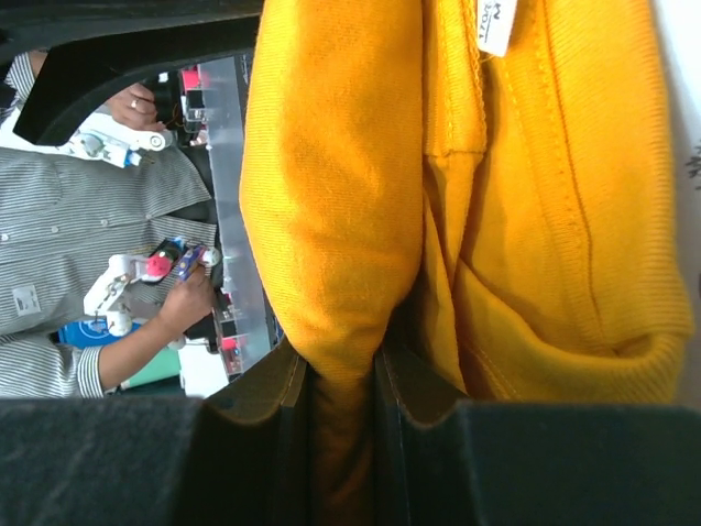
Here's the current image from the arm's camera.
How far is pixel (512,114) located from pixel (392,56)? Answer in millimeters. ~29 mm
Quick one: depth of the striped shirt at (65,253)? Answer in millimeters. ~867 mm
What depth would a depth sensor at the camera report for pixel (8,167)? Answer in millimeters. ~803 mm
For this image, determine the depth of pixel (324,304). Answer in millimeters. ~95 mm
